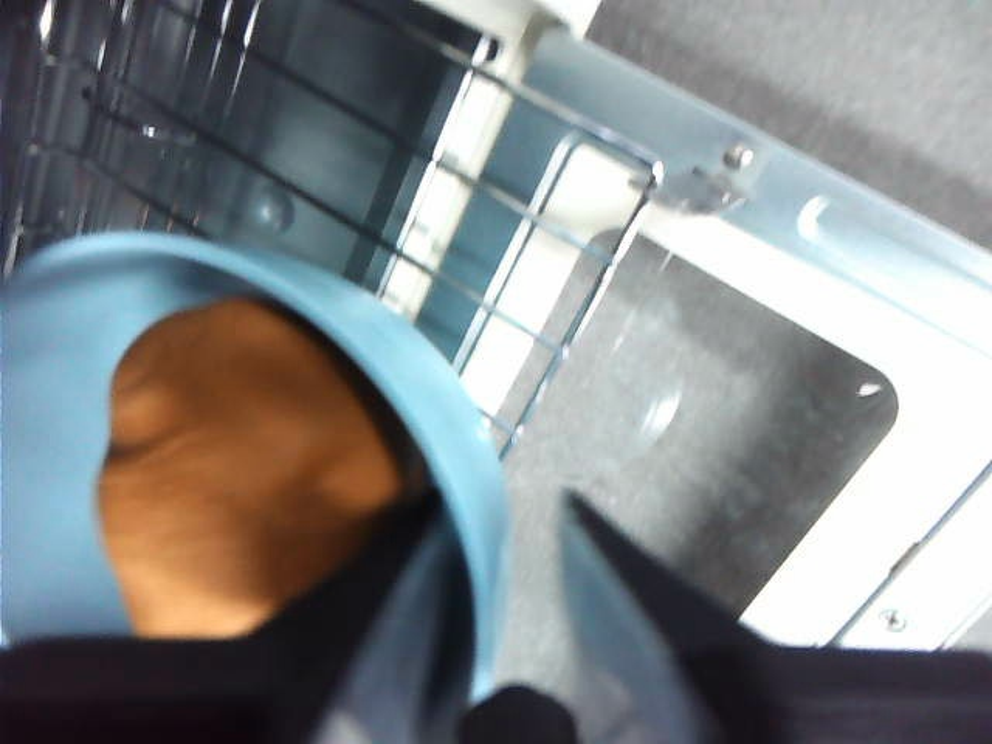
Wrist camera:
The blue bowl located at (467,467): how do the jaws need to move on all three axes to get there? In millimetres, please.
7 left, then 16 up, then 14 back
